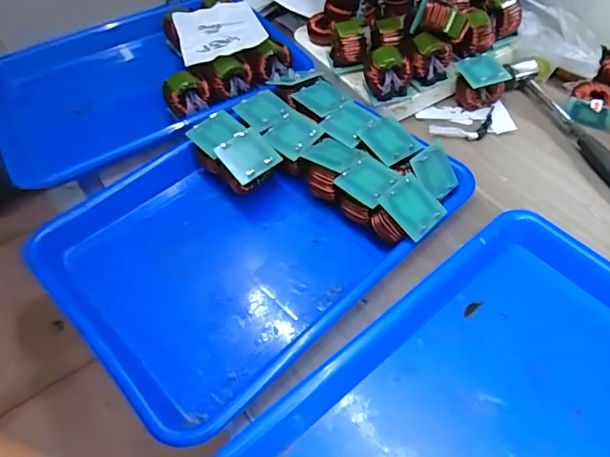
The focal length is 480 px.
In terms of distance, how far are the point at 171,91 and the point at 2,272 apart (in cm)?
128.6

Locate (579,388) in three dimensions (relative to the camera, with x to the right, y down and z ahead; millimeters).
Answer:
(199, 116, 330)

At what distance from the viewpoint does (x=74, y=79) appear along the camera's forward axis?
2.167 ft

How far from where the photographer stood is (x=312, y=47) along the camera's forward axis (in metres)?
0.600

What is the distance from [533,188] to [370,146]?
171 mm

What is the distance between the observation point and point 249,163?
0.442 metres

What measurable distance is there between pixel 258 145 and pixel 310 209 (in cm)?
7.8

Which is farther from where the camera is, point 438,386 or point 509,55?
point 509,55

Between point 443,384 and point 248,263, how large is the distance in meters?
0.194

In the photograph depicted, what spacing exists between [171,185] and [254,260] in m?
0.129

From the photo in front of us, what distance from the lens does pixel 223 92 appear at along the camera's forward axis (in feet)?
1.775

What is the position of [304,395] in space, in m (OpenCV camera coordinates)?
(0.001, 0.112, 0.327)

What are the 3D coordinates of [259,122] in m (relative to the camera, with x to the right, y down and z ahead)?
(-0.043, -0.104, 0.473)

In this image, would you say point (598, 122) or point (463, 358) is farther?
point (598, 122)

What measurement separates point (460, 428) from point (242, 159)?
28.6cm

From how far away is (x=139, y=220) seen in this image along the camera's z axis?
47.8 centimetres

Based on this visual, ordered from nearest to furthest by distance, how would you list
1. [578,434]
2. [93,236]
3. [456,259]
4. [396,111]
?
[578,434], [456,259], [93,236], [396,111]

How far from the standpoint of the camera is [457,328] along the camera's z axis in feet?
1.192

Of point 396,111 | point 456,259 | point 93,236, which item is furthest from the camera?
point 396,111

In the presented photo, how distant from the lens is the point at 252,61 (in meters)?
0.540

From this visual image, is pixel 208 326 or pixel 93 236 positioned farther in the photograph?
pixel 93 236

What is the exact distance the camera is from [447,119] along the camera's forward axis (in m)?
0.519

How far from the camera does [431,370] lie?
1.138 ft
